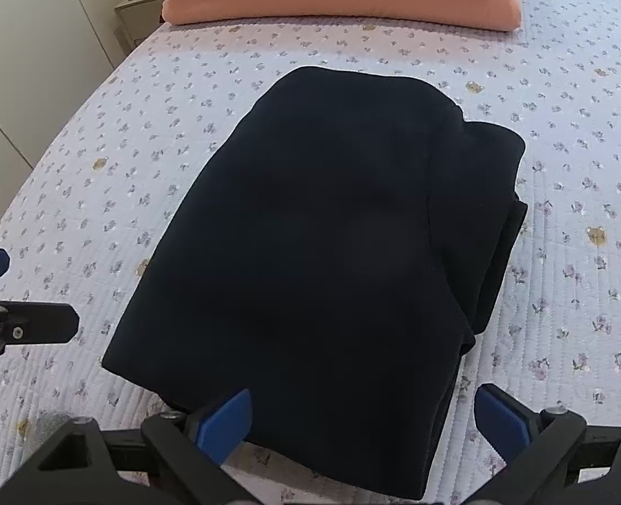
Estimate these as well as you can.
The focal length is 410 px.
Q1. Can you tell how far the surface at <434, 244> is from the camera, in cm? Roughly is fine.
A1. Somewhere near 22 cm.

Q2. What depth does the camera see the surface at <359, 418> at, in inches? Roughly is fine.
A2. Depth: 7 in.

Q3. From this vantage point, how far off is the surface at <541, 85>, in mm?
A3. 429 mm, roughly.

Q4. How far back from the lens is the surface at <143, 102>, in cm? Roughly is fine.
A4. About 56 cm from the camera.

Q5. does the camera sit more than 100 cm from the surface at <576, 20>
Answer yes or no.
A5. no

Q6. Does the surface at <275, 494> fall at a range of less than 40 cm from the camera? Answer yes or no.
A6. yes

